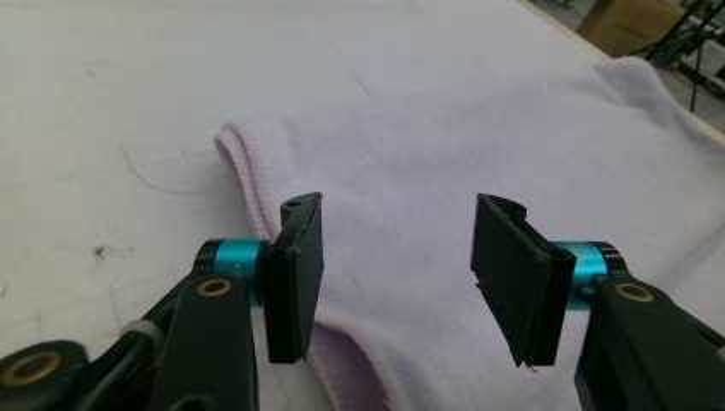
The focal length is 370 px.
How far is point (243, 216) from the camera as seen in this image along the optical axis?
0.522 feet

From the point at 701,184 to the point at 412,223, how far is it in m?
0.258

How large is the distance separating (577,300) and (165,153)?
170 mm

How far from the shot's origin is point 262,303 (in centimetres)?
7.7

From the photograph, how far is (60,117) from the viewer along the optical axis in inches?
6.57

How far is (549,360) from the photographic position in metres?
0.071

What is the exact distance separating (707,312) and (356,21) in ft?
1.003

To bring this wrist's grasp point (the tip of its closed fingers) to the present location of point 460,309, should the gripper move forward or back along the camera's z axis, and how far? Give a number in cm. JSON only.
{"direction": "forward", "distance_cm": 4.5}

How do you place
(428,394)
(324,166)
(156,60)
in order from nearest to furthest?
1. (428,394)
2. (324,166)
3. (156,60)

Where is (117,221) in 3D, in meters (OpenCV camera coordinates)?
(-0.095, 0.006, 0.142)

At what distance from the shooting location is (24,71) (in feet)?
0.586

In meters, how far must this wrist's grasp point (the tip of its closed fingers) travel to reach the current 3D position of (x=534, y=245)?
0.045

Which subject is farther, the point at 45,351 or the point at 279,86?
the point at 279,86

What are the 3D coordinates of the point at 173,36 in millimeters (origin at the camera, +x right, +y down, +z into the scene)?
(-117, -104, 229)

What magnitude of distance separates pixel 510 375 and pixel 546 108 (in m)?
0.221

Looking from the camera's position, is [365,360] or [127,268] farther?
[127,268]

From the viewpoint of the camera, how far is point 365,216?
0.177 m

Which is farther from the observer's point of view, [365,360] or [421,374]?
[421,374]

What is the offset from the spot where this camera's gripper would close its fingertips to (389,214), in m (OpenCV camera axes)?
(0.003, -0.003, 0.068)

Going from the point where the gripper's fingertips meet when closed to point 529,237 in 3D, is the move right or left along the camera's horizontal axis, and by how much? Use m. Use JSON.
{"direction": "right", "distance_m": 0.026}

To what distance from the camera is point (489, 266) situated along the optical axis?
95 mm

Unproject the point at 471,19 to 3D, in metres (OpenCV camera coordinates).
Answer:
(0.113, -0.194, 0.386)

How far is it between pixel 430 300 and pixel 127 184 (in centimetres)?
13.6

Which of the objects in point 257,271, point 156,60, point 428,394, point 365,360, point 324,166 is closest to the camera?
point 257,271

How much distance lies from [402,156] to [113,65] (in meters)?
0.164

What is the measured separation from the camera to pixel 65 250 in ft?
0.428

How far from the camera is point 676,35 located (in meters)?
2.152
